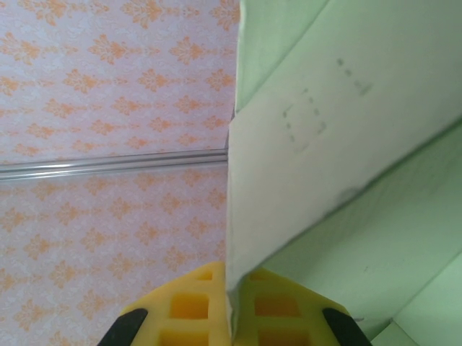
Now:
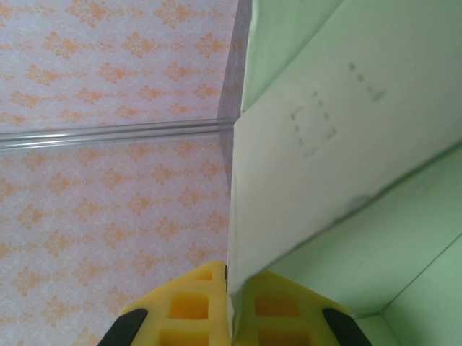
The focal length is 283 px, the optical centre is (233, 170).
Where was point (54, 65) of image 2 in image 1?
[72, 99]
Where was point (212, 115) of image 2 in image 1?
[220, 145]
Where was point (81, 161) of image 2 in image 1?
[91, 191]
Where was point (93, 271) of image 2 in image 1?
[98, 303]
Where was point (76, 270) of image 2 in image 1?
[81, 303]
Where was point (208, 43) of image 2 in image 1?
[219, 78]
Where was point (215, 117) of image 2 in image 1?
[223, 147]
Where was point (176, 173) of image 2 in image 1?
[184, 202]
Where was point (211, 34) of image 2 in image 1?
[222, 70]
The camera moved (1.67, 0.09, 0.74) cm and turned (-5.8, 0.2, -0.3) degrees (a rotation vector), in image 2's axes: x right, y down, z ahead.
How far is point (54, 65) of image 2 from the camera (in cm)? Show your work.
Same point in image 1: (72, 99)
Lens distortion: small
Without the rotation = (72, 99) rotated by (5.8, -0.2, 0.3) degrees = (66, 67)
Shift in x = 66 − 54 = 12 px
Pixels from centre = 66 − 233 = -167 px
Depth = (focal length × move right − pixels from centre × move ahead) ÷ shift = (283 × 1.67 − (-167) × 0.74) ÷ 12 = (472.61 − (-123.58)) ÷ 12 = 596.19 ÷ 12 = 49.7 cm
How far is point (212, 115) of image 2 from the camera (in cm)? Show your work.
Same point in image 1: (220, 145)
Lens distortion: small
Without the rotation = (220, 145) rotated by (5.8, -0.2, 0.3) degrees = (219, 116)
Shift in x = 219 − 212 = 7 px, too small to triangulate
Depth by eye ≈ 75.2 cm
